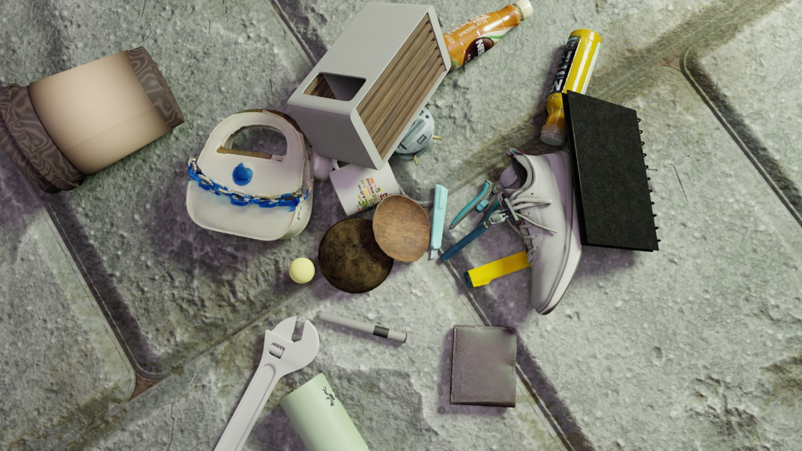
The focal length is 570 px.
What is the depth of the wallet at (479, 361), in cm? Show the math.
Edges: (483, 326), (483, 406)
Physical size across the view ≈ 12.1 cm
Size in pixels = 406 − 326 = 80 px
Distance from the camera = focal length × physical size ÷ size in pixels = 570 × 12.1 ÷ 80 = 86.2 cm
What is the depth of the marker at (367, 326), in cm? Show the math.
Edges: (318, 314), (406, 339)
Physical size across the view ≈ 14.2 cm
Size in pixels = √((406 − 318)² + (339 − 314)²) = 91 px
Distance from the camera = focal length × physical size ÷ size in pixels = 570 × 14.2 ÷ 91 = 88.9 cm
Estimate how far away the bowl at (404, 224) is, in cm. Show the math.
Edges: (401, 194), (401, 261)
Physical size across the view ≈ 10.4 cm
Size in pixels = 261 − 194 = 67 px
Distance from the camera = focal length × physical size ÷ size in pixels = 570 × 10.4 ÷ 67 = 88.5 cm
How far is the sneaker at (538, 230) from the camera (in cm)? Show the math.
Edges: (518, 150), (541, 314)
Physical size across the view ≈ 24.8 cm
Size in pixels = √((541 − 518)² + (314 − 150)²) = 166 px
Distance from the camera = focal length × physical size ÷ size in pixels = 570 × 24.8 ÷ 166 = 85.2 cm
